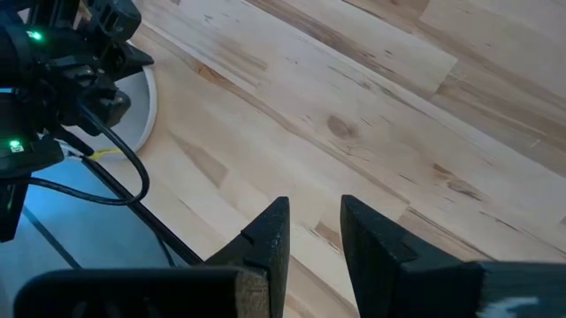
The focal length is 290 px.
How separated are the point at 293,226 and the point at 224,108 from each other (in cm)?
16.6

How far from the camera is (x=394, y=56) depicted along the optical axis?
0.903ft

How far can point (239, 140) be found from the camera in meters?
0.351

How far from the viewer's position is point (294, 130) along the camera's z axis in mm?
322

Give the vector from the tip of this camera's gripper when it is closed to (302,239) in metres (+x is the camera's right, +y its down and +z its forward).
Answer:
(0.006, 0.074, 0.222)

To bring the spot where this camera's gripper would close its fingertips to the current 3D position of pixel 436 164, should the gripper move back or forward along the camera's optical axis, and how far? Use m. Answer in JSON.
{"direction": "forward", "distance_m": 0.162}

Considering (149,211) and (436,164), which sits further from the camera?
(149,211)

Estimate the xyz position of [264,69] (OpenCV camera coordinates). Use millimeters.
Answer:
(-27, -104, 328)

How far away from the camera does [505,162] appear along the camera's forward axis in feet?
0.821

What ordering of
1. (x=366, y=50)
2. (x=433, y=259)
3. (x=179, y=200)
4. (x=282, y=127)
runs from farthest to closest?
(x=179, y=200), (x=282, y=127), (x=366, y=50), (x=433, y=259)

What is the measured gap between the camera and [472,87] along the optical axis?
0.833ft

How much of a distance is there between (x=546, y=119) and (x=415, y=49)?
0.123 meters

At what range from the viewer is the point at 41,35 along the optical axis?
10.12 inches

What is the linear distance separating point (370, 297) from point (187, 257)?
1.225 feet

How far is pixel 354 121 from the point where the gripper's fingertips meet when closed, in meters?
0.204

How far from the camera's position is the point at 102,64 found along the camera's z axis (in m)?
0.299

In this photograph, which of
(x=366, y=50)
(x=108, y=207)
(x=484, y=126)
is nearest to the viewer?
(x=484, y=126)

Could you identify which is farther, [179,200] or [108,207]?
[108,207]

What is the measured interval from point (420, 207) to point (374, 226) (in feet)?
0.752

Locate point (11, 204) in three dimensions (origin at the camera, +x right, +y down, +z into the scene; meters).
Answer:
(-0.527, 0.085, 0.538)

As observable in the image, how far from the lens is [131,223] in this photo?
0.436m

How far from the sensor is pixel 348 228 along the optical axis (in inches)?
3.69

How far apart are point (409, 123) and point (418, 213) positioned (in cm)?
8.9

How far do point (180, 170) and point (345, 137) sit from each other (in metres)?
0.228

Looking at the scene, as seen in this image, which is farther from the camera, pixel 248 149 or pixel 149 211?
pixel 149 211

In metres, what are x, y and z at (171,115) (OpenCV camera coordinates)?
(-0.160, -0.060, 0.388)

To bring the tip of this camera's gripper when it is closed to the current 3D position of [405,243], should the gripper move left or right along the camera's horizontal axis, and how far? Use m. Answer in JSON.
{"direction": "right", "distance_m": 0.017}
